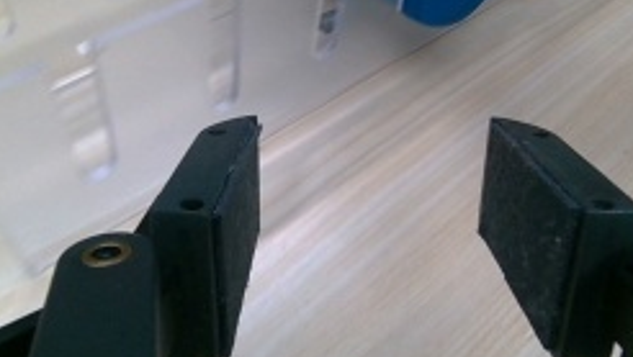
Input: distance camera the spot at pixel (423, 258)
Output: Roughly 17.5cm.
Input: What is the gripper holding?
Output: The gripper isn't holding anything.
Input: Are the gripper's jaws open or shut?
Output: The gripper's jaws are open.
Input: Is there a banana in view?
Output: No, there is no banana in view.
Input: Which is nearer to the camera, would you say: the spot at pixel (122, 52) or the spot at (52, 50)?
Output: The spot at pixel (122, 52) is the nearer one.
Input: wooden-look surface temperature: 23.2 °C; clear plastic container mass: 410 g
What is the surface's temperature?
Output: 23.2 °C
